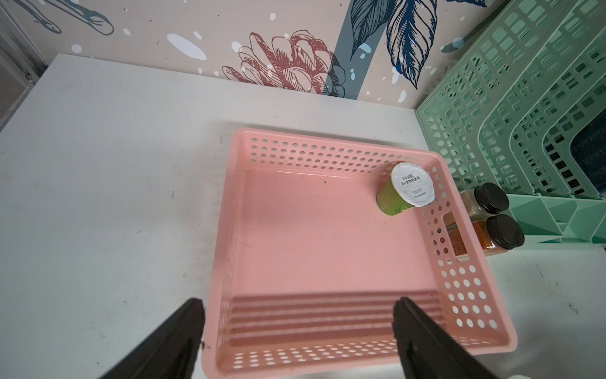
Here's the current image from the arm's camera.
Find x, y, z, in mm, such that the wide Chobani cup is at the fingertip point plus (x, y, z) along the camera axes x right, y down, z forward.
161, -41, 224
